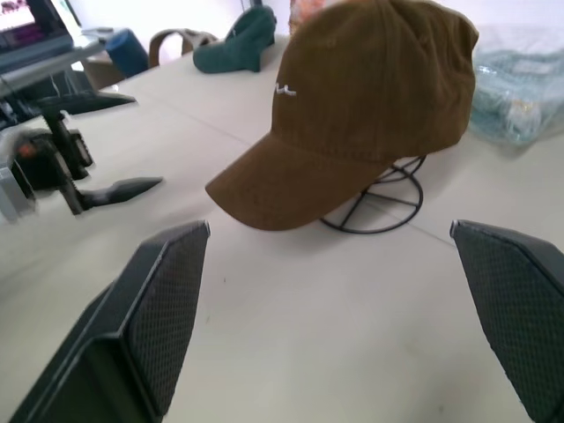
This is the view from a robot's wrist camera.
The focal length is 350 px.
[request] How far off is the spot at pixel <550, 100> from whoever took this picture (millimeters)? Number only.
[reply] 412
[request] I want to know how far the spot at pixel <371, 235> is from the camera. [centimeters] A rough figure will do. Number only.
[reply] 36
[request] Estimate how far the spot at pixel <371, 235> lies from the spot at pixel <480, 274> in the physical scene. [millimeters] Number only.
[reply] 271
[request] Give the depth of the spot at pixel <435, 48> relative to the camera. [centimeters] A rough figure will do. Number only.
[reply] 29
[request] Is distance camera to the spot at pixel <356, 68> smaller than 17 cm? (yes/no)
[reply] No.
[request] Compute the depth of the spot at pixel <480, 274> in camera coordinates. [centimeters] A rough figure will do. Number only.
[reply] 9
